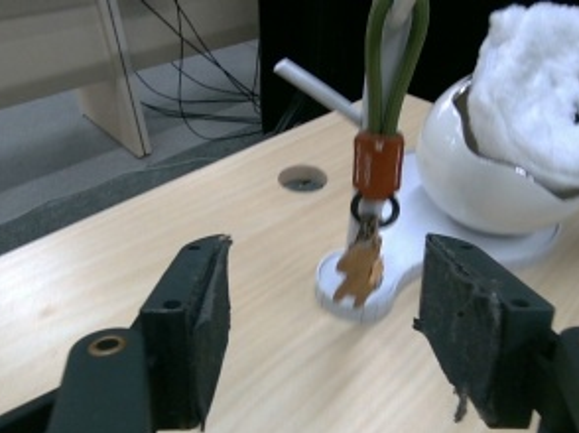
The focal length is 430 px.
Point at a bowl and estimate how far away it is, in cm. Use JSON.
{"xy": [481, 189], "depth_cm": 29.4}
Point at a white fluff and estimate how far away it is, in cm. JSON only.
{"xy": [560, 113], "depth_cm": 28.5}
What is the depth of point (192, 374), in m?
0.073
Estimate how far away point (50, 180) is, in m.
1.560
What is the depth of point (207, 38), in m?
1.542
